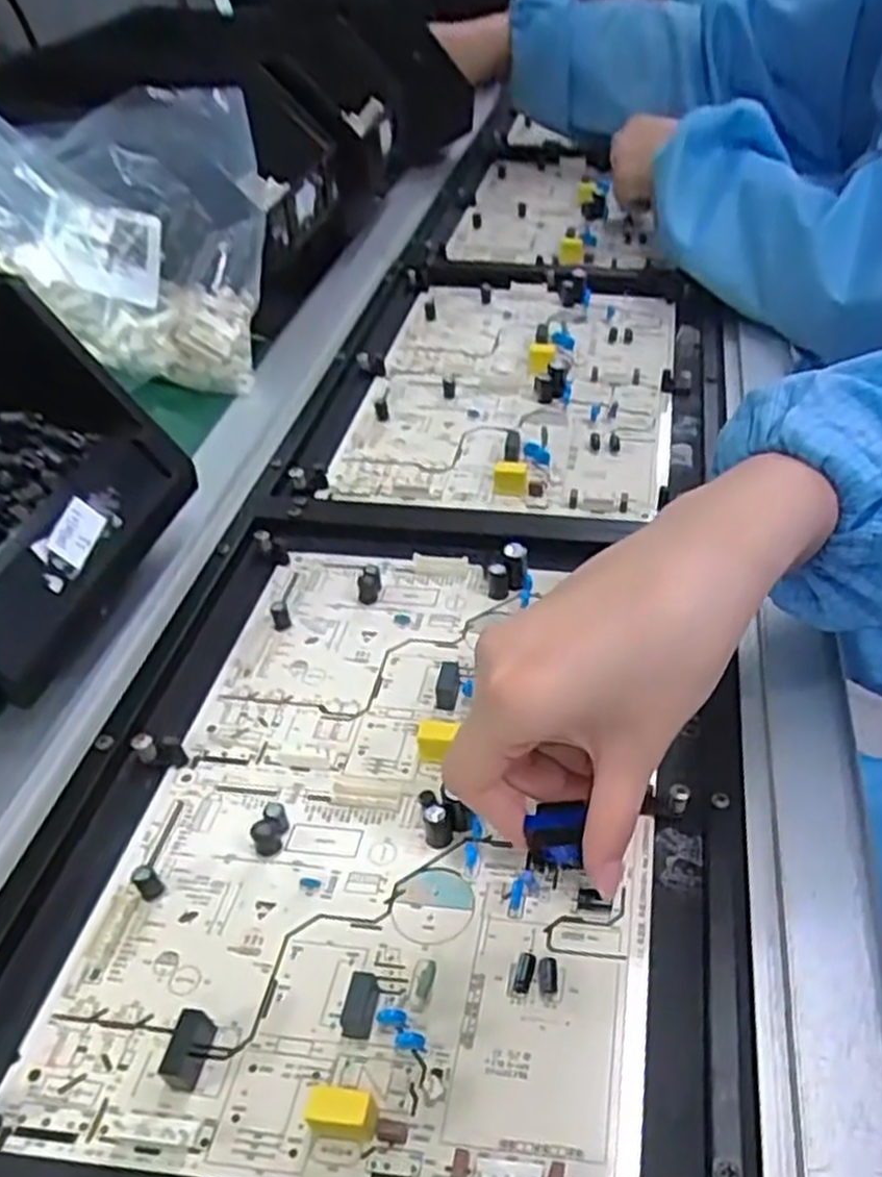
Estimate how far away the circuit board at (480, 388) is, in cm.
55.8
